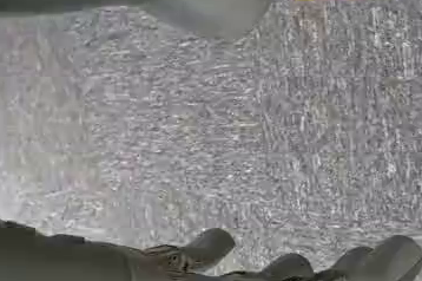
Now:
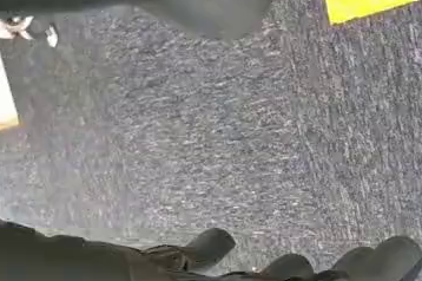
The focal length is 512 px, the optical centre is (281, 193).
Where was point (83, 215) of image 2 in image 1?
[34, 162]
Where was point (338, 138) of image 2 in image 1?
[295, 111]
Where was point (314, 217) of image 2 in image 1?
[266, 186]
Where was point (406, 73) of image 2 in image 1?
[365, 55]
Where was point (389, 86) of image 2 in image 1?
[348, 66]
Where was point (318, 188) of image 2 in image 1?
[272, 157]
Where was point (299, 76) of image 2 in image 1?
[262, 45]
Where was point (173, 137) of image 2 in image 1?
[132, 93]
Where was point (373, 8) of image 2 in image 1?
out of view
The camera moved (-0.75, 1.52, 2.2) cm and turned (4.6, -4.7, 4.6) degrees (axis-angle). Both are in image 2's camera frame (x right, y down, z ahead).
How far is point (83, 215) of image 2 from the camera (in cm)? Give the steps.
Match in image 1: (34, 162)
Lens distortion: small
Without the rotation = (34, 162) rotated by (-4.6, 4.7, -4.6) degrees = (84, 221)
Shift in y = 221 − 215 = 6 px, too small to triangulate
Depth by eye ≈ 132.5 cm
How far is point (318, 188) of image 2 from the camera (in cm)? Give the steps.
Match in image 1: (272, 157)
Lens distortion: small
Without the rotation = (272, 157) rotated by (-4.6, 4.7, -4.6) degrees = (313, 197)
Shift in y = 197 − 188 = 9 px, too small to triangulate
Depth by eye ≈ 79.6 cm
